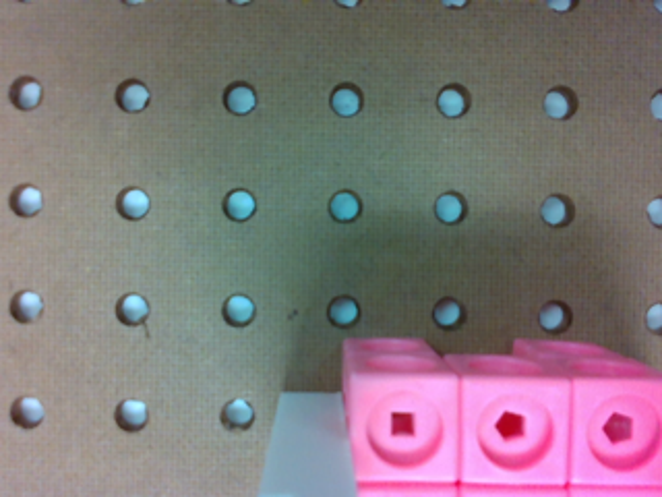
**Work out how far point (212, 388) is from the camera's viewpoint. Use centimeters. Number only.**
15.2

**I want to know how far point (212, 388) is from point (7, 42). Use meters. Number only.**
0.095

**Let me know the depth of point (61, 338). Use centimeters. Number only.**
15.2

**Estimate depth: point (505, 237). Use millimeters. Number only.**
152

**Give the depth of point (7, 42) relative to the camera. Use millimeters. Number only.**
150

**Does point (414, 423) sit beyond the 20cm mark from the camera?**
no

